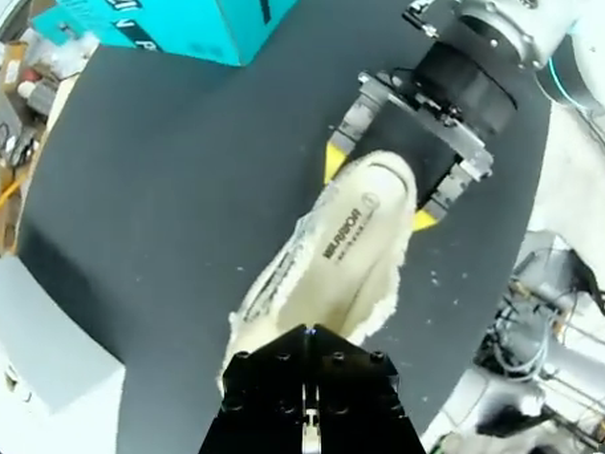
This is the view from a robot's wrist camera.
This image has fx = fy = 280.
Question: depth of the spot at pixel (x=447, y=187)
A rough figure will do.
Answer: It's roughly 21 cm from the lens.

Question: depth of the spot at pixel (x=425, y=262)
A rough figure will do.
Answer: It's roughly 27 cm from the lens.

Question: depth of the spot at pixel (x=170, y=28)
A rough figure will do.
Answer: It's roughly 22 cm from the lens.

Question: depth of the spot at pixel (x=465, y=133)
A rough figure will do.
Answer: It's roughly 19 cm from the lens.

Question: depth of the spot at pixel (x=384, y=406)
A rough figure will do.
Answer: It's roughly 7 cm from the lens.

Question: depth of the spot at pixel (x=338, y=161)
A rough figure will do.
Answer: It's roughly 23 cm from the lens.

